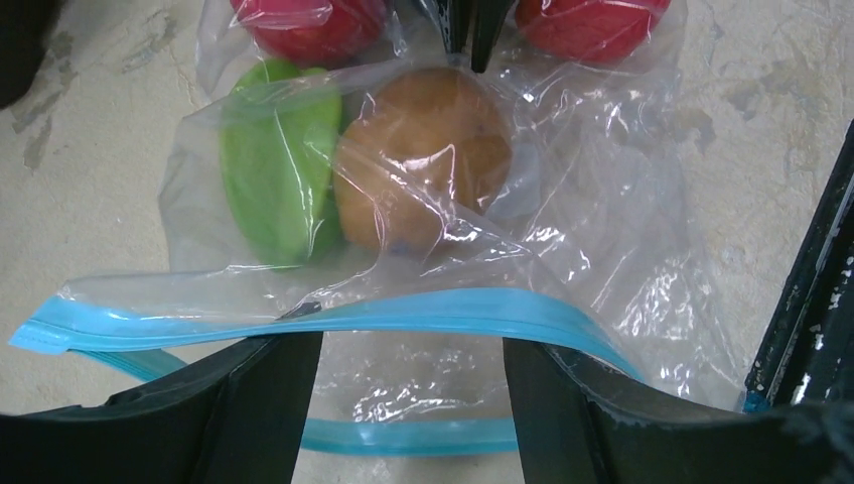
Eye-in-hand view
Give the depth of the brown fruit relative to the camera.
approximately 16.2 centimeters
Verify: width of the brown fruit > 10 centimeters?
no
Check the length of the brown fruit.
approximately 8.1 centimeters
